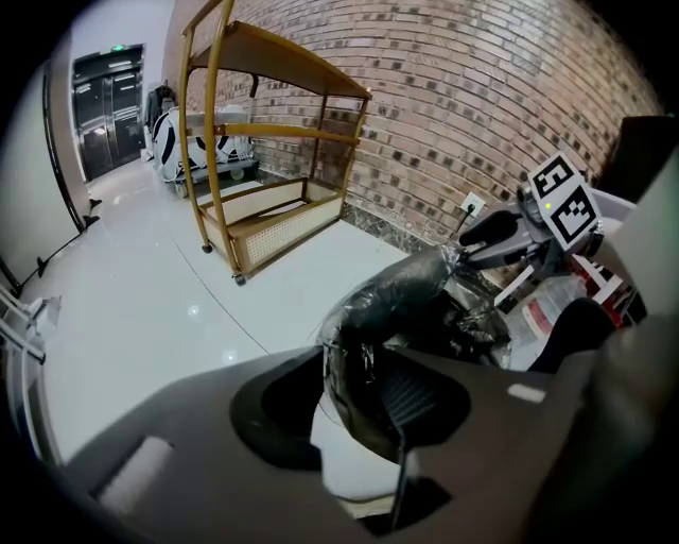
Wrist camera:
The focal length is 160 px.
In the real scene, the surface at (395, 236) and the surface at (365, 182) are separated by 13.2 inches, point to point.
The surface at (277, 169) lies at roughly 39.3 inches from the camera.
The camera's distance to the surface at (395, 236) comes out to 33.7 inches.
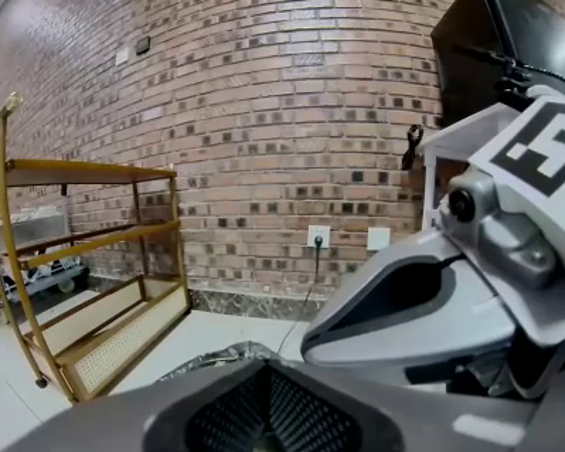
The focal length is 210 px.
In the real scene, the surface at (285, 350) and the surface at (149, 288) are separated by 29.4 inches, point to point.
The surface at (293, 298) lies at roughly 35.2 inches from the camera.
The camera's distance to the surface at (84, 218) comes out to 39.9 inches.
